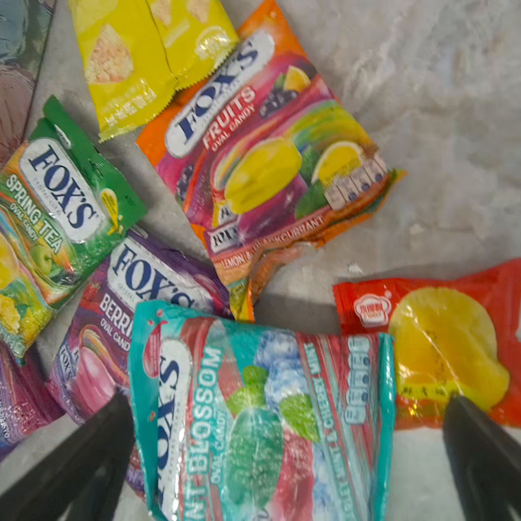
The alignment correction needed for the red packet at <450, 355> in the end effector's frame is 8.6 centimeters to the right and 4.7 centimeters down.
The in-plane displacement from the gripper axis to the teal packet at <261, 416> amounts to 1.3 centimeters to the left and 7.3 centimeters down.
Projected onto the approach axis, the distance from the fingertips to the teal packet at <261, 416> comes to 5.1 centimeters.
